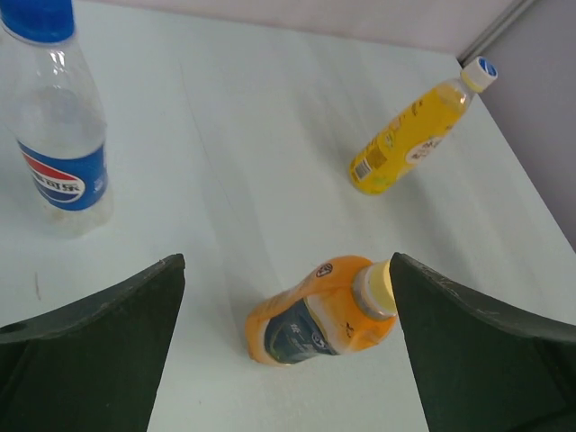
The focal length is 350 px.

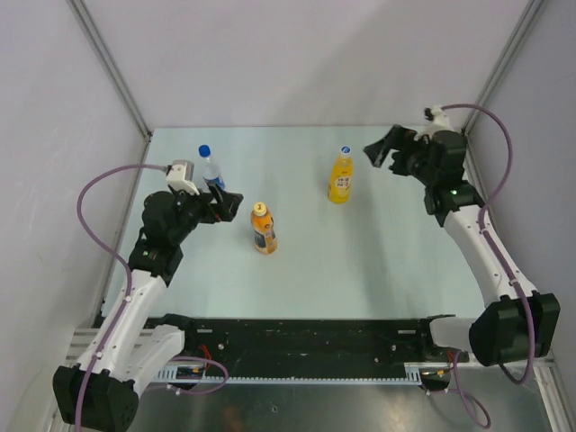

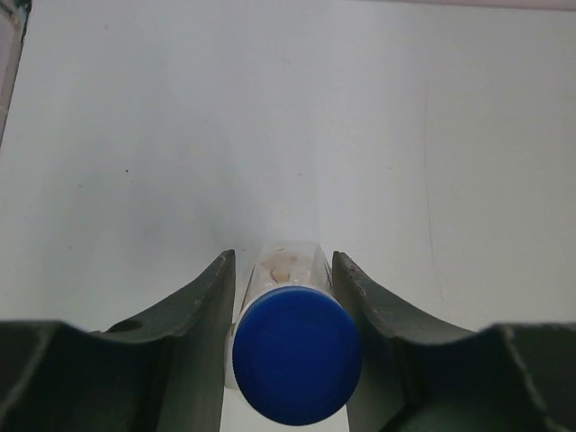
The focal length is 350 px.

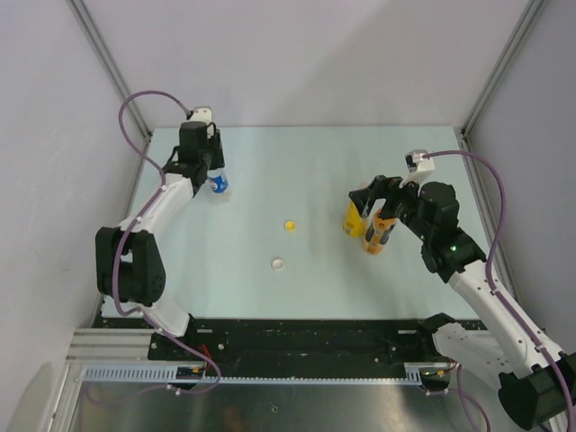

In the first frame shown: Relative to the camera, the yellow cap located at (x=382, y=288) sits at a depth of 0.197 metres.
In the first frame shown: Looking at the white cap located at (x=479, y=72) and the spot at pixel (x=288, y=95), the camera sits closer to the white cap located at (x=479, y=72).
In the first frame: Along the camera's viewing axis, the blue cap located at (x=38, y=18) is 0.171 metres out.
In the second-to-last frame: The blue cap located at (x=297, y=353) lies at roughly 0.089 metres from the camera.
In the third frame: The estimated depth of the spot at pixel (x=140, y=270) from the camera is 0.337 metres.
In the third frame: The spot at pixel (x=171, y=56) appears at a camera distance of 0.377 metres.
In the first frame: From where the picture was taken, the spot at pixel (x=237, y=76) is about 0.528 metres away.
